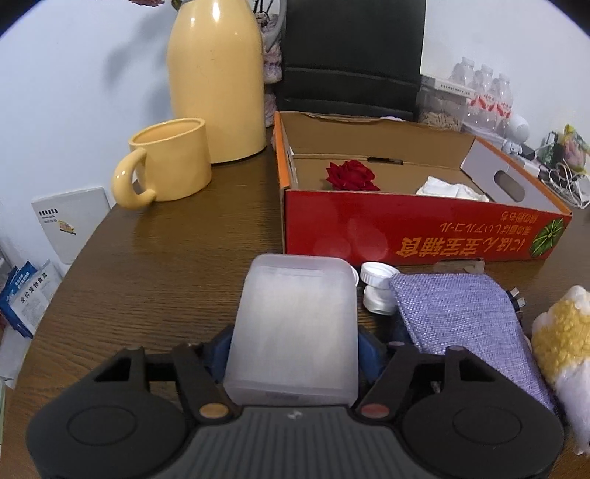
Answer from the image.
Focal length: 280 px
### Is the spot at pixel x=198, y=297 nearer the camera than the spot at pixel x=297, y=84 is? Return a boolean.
true

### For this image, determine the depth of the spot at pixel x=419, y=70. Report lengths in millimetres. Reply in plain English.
Estimated at 371 millimetres.

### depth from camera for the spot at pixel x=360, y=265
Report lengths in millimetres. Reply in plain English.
Roughly 209 millimetres.

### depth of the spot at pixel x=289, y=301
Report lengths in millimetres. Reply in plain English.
Roughly 131 millimetres from the viewpoint.

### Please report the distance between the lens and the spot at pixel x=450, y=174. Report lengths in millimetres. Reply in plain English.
Approximately 366 millimetres.

